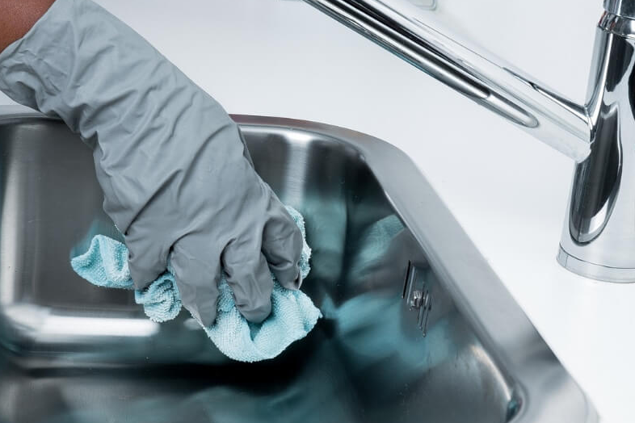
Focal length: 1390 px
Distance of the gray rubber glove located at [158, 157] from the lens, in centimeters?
80.1

